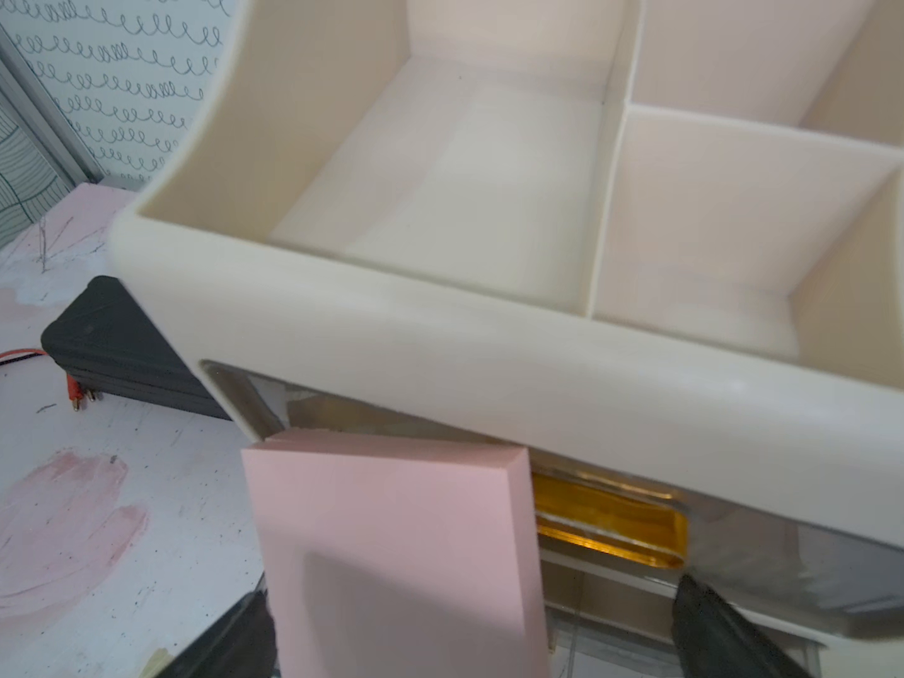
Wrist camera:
Question: Check whether the black case at pixel (104, 340) sits less than 200 mm away from the jaw tips.
Answer: No.

